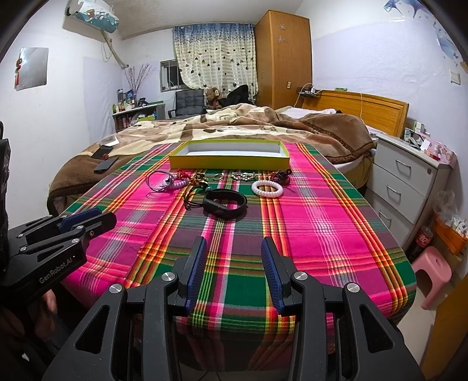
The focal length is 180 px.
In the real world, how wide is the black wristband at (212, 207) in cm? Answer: 6.3 cm
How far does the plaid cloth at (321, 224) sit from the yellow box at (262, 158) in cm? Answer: 20.0 cm
